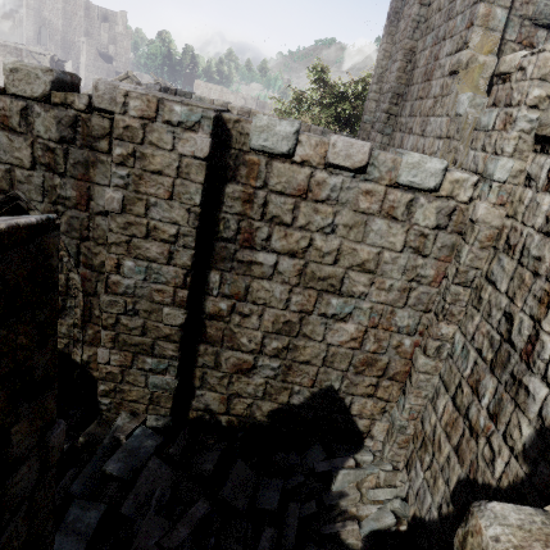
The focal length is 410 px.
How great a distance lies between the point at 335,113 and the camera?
2625cm

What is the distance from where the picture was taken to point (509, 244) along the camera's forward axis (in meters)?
5.54

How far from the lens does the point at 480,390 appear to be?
5501 mm

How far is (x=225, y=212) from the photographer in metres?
6.38

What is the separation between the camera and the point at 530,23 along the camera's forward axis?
8823 millimetres

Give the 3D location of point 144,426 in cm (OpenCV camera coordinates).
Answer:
(-215, 251, 695)

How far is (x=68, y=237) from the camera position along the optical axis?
668 cm

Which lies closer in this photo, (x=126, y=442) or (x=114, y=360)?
(x=126, y=442)

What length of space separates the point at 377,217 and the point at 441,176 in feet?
3.62

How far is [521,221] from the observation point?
5.38m

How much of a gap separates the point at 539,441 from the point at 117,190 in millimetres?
6139

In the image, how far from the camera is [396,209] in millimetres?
6221

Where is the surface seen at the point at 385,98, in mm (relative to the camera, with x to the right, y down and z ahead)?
(3963, -6312, 14470)

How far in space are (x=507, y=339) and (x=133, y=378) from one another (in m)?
5.84

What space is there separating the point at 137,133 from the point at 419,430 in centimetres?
658

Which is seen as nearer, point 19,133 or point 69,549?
point 69,549

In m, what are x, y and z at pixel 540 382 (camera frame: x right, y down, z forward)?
(2.95, 1.20, 4.35)

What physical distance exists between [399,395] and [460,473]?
6.60 feet

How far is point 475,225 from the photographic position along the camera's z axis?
5.95 m

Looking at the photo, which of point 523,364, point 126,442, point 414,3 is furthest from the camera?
point 414,3

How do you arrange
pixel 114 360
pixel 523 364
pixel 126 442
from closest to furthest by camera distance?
1. pixel 523 364
2. pixel 126 442
3. pixel 114 360

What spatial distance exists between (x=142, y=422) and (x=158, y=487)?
140 centimetres

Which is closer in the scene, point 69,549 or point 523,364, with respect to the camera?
point 523,364
